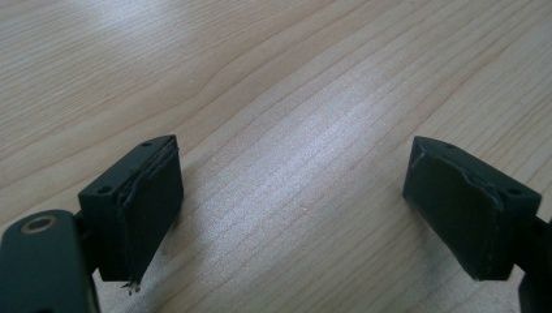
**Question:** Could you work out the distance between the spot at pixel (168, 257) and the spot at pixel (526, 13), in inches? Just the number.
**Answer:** 8.1

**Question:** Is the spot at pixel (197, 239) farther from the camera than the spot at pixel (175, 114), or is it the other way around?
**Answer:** spot at pixel (175, 114)

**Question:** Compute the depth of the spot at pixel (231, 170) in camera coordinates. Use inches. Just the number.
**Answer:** 4.3

